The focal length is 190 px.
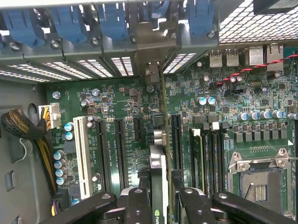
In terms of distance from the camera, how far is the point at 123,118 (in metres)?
0.211

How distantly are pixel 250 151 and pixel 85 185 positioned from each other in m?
0.185

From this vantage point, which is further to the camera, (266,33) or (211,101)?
(211,101)

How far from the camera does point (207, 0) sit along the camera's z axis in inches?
3.33

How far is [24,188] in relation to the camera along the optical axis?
0.168 meters

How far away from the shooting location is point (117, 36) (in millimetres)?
94

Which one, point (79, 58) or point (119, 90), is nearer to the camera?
point (79, 58)

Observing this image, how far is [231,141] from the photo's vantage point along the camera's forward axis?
0.218 m

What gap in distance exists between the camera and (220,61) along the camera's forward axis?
0.198m

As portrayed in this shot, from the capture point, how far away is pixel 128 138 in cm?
21.3

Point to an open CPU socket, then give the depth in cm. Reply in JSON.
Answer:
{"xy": [257, 184], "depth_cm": 22.1}

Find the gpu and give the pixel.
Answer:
[161,156]

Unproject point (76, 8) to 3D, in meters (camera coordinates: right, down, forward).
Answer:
(-0.032, -0.046, 0.085)

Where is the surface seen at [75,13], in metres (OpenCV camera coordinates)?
(-0.032, -0.043, 0.085)

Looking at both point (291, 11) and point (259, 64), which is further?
point (259, 64)

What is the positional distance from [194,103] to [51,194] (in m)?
0.184

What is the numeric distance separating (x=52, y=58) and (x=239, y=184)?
0.224m

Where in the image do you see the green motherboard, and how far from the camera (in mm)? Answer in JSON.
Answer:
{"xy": [230, 116], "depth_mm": 217}

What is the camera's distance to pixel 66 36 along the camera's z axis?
3.56 inches

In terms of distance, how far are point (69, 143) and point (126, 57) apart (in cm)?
13.3
